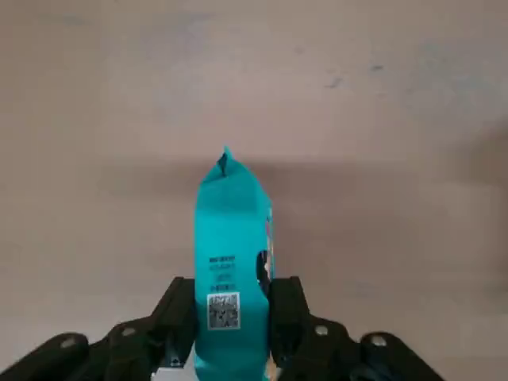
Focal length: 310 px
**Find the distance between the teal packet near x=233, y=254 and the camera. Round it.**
12 cm

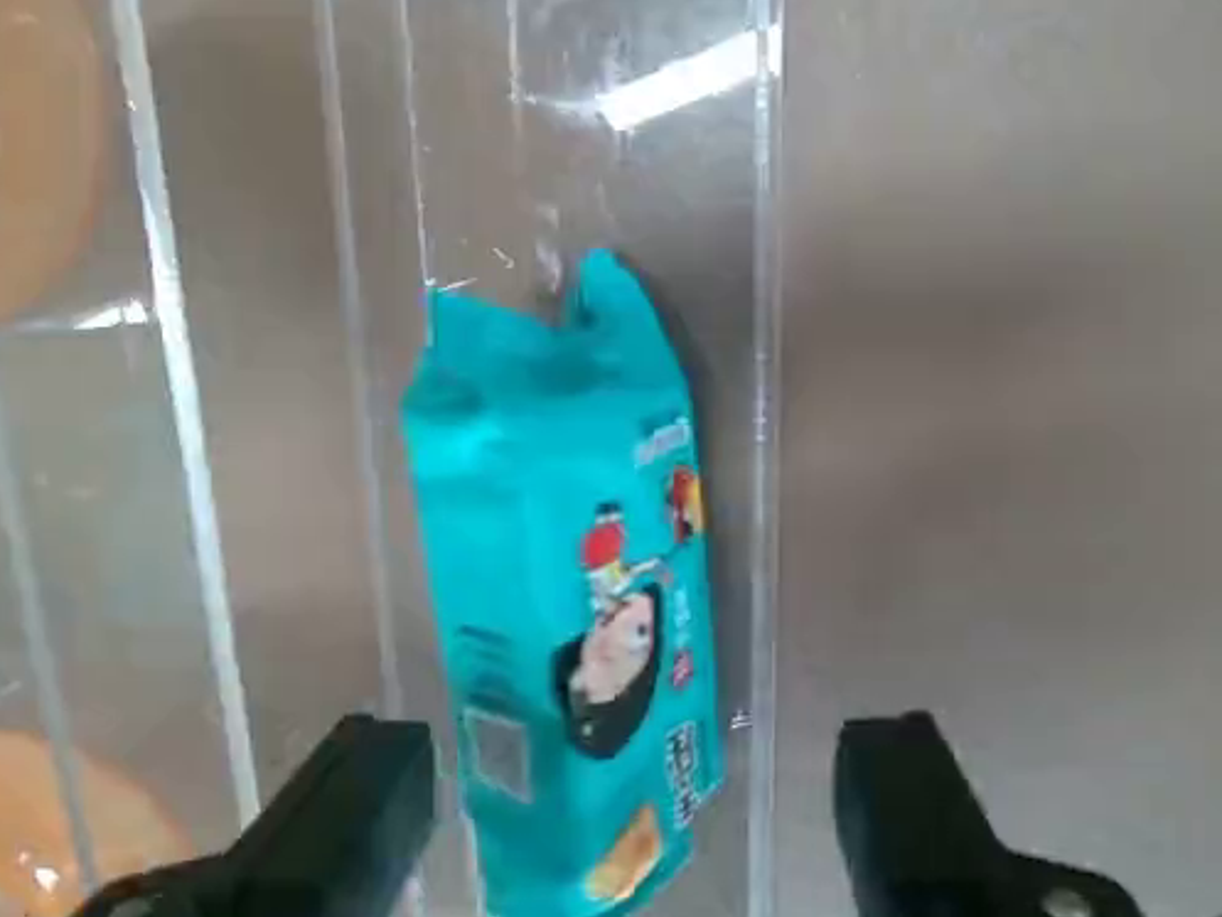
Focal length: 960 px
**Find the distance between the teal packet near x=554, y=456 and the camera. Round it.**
15 cm

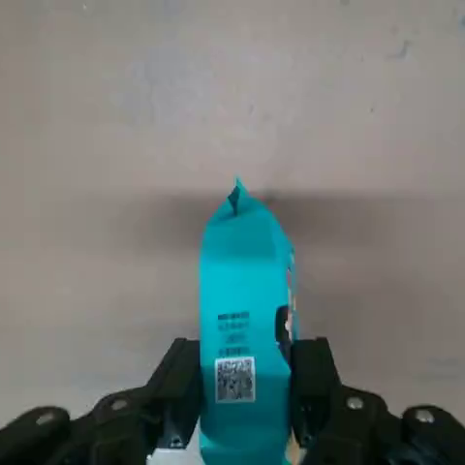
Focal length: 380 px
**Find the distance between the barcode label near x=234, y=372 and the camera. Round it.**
12 cm

